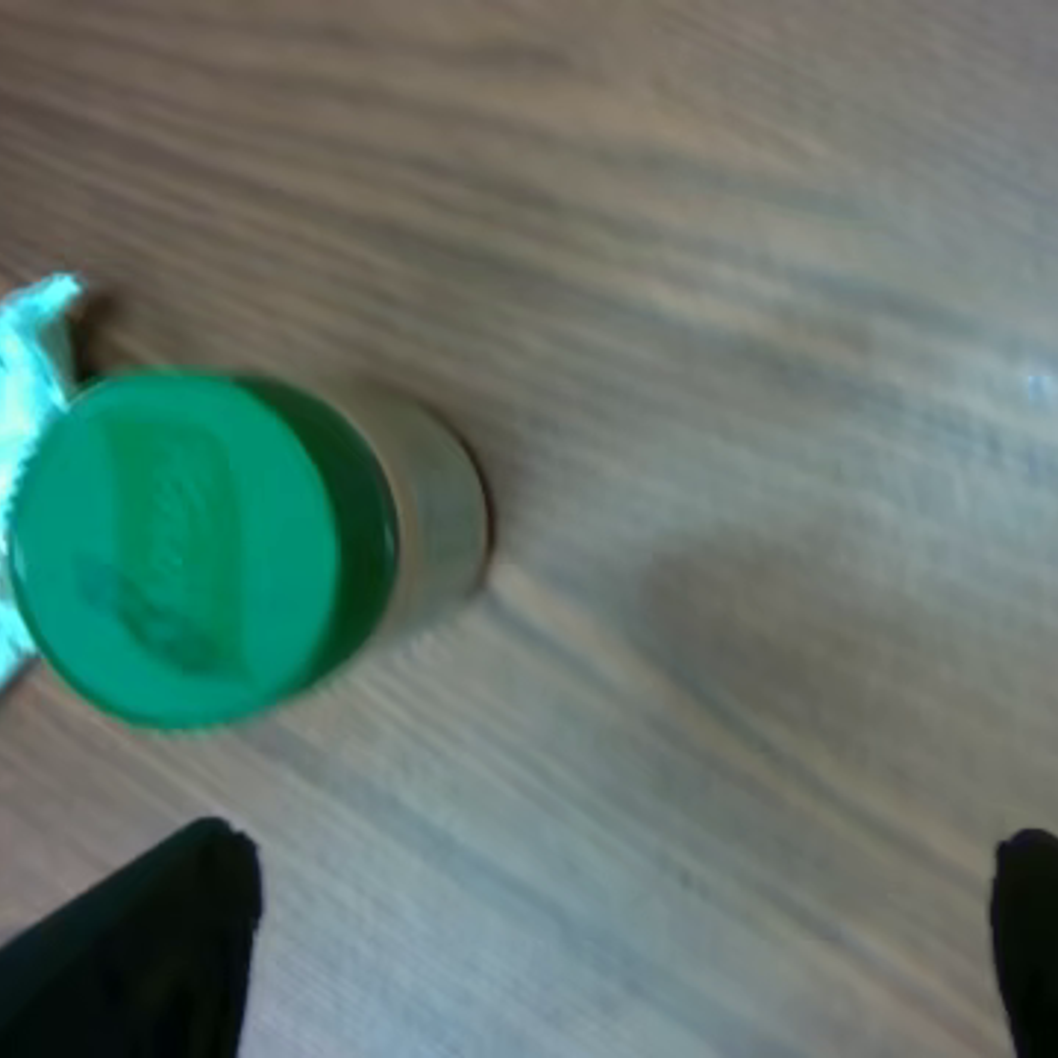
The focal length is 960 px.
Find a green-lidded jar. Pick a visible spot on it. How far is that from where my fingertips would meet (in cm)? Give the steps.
Where the fingertips would meet: at (642, 875), depth ≈ 9.5 cm
Green-lidded jar: at (251, 518), depth ≈ 16.4 cm
Forward = object depth − fingertip depth = 16.4 − 9.5 = 6.9 cm
Right of the fingertips ≈ -6.8 cm
Down from the fingertips ≈ -3.6 cm
Distance = √(forward² + right² + down²) = √(6.9² + (-6.8)² + (-3.6)²) = 10.3 cm
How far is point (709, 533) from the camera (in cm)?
23.6
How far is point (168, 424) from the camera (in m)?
0.166
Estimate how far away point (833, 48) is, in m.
0.225
